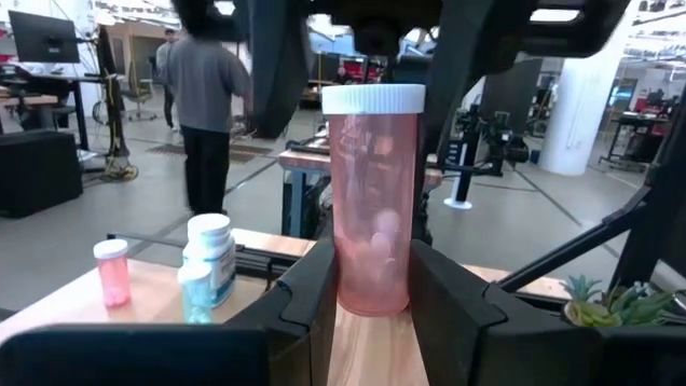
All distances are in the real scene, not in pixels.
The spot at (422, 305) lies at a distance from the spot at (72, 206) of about eleven feet.
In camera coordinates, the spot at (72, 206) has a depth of nine feet.
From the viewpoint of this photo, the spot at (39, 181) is nine feet away.
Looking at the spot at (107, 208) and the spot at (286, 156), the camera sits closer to the spot at (286, 156).
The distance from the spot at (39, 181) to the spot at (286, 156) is seven feet.
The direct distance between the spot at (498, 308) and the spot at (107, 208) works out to eleven feet.
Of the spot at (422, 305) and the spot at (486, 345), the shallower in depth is the spot at (486, 345).
